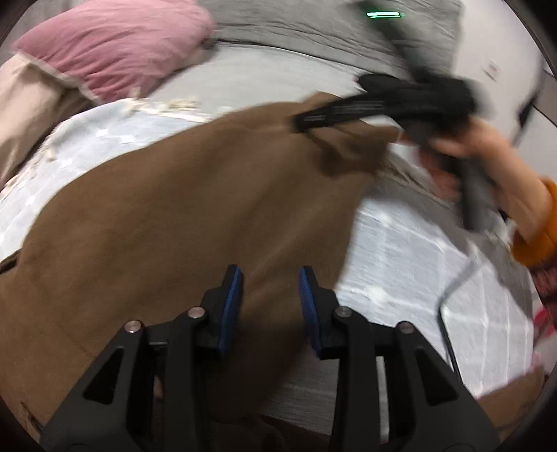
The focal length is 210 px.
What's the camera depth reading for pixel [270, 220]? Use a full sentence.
From where the picture was taken, pixel [270, 220] is about 14.4 cm away.
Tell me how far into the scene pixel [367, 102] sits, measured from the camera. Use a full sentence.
In this image, the depth of pixel [367, 102] is roughly 12.5 cm.
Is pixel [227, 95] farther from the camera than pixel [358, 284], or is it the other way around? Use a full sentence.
Given pixel [227, 95] and pixel [358, 284], the farther one from the lens is pixel [227, 95].
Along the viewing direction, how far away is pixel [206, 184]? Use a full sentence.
The distance from the camera to pixel [206, 184] is 14.8 cm.
